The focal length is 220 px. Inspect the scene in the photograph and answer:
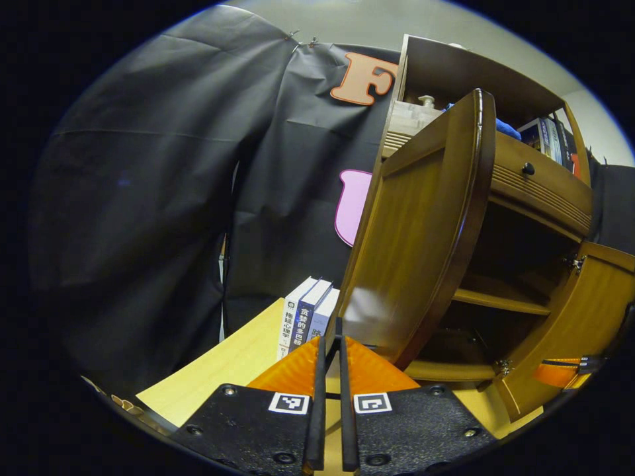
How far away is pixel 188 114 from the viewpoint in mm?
355

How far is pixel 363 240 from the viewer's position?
14.16 inches

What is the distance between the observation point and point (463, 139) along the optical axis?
0.313 ft

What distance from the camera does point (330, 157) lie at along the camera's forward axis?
673mm

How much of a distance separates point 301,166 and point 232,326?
738 mm

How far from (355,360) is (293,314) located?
359mm

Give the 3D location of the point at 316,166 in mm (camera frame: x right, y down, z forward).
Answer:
(-7, -270, 667)

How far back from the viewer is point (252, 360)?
0.444 meters

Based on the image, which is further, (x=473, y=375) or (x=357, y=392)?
(x=473, y=375)

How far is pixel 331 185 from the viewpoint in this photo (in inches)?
27.57

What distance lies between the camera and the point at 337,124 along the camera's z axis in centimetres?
64.0

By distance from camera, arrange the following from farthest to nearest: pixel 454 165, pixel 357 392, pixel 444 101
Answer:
1. pixel 444 101
2. pixel 454 165
3. pixel 357 392

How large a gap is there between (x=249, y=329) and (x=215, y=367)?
0.207 meters

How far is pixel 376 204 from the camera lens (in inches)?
13.55

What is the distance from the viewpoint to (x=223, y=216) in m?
0.601

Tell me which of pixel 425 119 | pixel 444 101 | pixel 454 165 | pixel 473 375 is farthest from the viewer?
pixel 444 101

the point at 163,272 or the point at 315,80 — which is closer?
the point at 163,272

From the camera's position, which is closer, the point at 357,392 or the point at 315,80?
the point at 357,392

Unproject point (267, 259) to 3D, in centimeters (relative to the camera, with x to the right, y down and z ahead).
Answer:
(-17.5, 8.5, 72.1)

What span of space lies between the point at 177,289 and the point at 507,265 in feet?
3.503

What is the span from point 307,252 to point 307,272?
84 millimetres

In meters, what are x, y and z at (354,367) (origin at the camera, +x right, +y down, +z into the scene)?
(0.018, 0.081, 0.094)

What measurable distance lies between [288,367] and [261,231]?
24.30 inches
